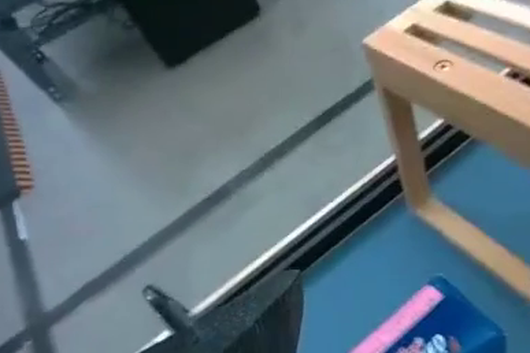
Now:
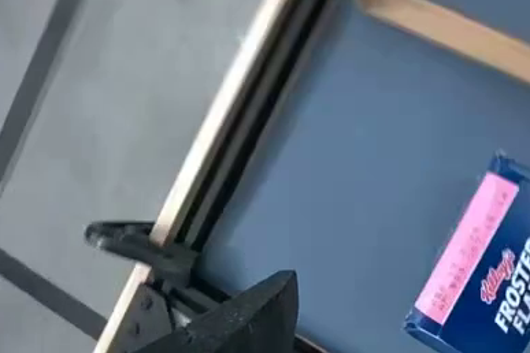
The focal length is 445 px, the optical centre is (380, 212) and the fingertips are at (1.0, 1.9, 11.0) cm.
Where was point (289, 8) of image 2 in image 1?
[358, 195]
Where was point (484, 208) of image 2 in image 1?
[414, 305]
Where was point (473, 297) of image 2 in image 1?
out of view
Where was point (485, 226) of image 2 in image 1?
[410, 316]
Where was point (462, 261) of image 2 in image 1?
[384, 337]
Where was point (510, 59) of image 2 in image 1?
[496, 261]
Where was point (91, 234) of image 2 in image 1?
[147, 290]
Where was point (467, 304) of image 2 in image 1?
out of view
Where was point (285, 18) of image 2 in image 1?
[355, 199]
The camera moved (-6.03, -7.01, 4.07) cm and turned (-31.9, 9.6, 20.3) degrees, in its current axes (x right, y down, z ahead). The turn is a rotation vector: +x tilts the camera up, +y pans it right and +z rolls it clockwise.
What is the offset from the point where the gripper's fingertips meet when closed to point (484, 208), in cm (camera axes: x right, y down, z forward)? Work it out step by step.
In image 1: (414, 305)
Lens distortion: small
Corrected for the turn = (414, 305) rotated by (31.9, -9.6, -20.3) degrees = (324, 49)
Disparity in x = 324 - 484 = -160 px
Pixels from centre = 324 - 380 = -56 px
Depth = (focal length · move right - pixels from centre · move ahead) / disparity = (445 · (-6.03) - (-56) · 4.07) / (-160) = (-2683.35 - (-227.92)) / (-160) = -2455.43 / (-160) = 15.3 cm
Right of the camera = (x - centre x) · depth / focal length = (484 - 380) · 15.3 / 445 = 3.6 cm
Down from the camera = (y - centre y) · depth / focal length = (208 - 212) · 15.3 / 445 = -0.1 cm
Offset = (right, down, depth) - fingertips = (3.6, -0.1, 15.3) - (1.0, 1.9, 11.0) = (2.6, -2.0, 4.3) cm
If I closed now, would that point be between the fingertips? no
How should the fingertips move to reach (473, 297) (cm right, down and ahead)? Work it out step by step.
In image 1: out of view, so can't triangulate
Depth by eye ≈ 15.4 cm
Right of the camera = (x - centre x) · depth / focal length = (473 - 380) · 15.4 / 445 = 3.2 cm
Down from the camera = (y - centre y) · depth / focal length = (297 - 212) · 15.4 / 445 = 2.9 cm
Offset = (right, down, depth) - fingertips = (3.2, 2.9, 15.4) - (1.0, 1.9, 11.0) = (2.2, 1.0, 4.4) cm
If I closed now, would that point be between the fingertips? no
